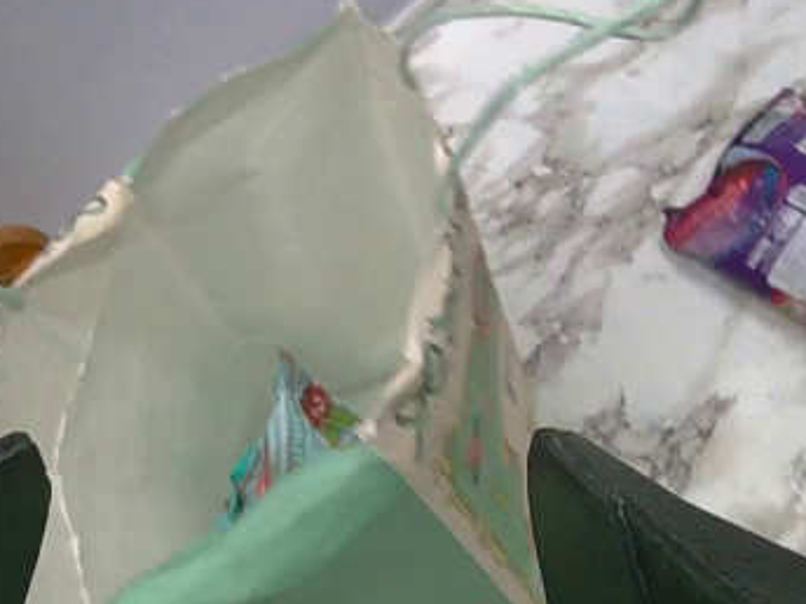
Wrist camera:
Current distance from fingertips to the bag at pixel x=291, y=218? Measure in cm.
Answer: Roughly 26.7 centimetres.
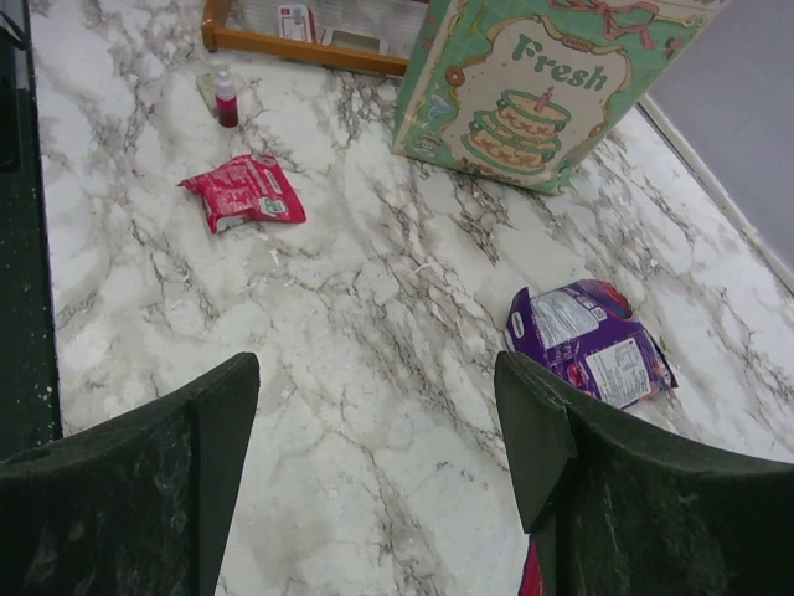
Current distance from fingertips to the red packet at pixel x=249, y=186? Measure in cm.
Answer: Roughly 34.8 centimetres.
